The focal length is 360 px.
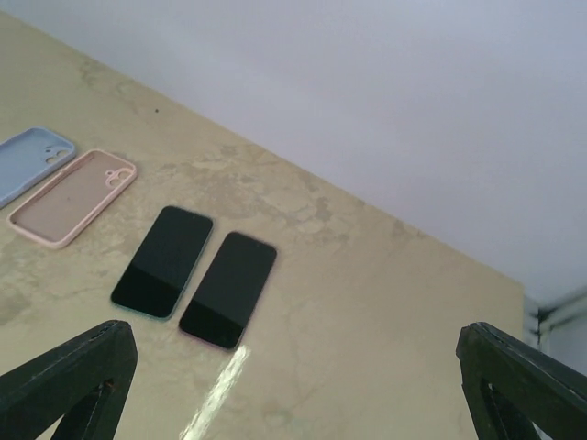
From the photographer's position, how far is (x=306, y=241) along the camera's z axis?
50.3 centimetres

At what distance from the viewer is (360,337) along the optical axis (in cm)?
43.7

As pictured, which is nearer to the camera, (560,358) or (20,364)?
(20,364)

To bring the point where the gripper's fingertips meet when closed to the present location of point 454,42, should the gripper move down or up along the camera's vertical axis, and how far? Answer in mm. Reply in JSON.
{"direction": "up", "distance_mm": 219}

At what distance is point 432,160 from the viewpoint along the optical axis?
0.48 metres

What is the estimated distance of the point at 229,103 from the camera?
56.3cm

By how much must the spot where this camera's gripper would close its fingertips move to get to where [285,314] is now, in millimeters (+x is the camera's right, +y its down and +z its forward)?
(-10, 83, 336)

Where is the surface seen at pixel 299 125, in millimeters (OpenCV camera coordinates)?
(9, -138, 534)

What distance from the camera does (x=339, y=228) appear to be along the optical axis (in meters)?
0.53

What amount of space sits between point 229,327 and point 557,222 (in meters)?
0.43

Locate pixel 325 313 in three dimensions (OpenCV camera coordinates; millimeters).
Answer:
(39, 118, 445)

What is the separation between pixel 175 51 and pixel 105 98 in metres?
0.14

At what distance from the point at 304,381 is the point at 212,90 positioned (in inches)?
17.26

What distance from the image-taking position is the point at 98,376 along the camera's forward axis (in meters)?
0.08

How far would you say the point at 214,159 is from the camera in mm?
553

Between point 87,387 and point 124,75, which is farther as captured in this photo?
point 124,75

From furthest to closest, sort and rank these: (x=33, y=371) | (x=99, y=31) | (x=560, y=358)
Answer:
(x=99, y=31) → (x=560, y=358) → (x=33, y=371)

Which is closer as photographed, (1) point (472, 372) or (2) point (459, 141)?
(1) point (472, 372)

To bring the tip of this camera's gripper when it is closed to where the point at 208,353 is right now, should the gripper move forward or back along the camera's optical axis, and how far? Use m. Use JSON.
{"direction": "forward", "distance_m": 0.289}

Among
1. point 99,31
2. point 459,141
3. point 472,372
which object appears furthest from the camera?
point 99,31

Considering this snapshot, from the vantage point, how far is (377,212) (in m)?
0.57

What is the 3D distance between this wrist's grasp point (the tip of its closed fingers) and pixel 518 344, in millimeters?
52

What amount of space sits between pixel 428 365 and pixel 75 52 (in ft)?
2.45

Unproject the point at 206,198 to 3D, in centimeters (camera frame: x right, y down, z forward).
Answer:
(-12.2, -2.8, 50.6)

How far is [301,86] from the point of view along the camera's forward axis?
489 mm

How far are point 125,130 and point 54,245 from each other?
215mm

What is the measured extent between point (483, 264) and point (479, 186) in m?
0.15
